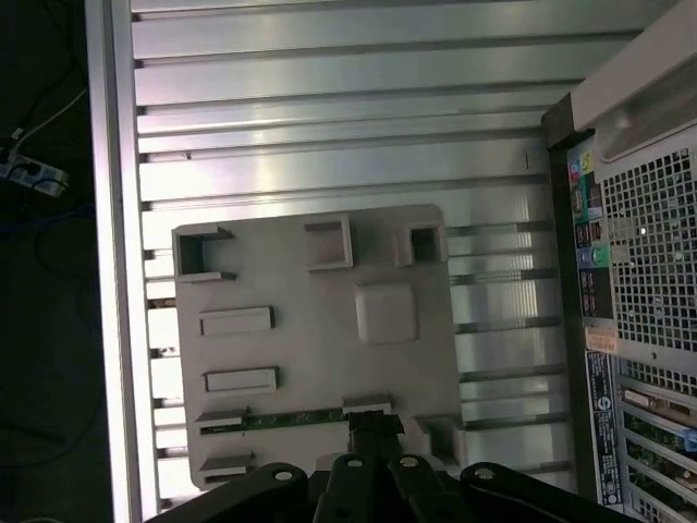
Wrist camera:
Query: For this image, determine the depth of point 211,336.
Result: I'd say 33.9 centimeters.
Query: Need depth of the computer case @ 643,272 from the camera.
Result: Roughly 26.7 centimeters from the viewpoint.
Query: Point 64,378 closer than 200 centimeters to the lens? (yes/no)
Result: yes
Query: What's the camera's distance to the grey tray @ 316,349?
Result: It's about 34.1 centimeters away.
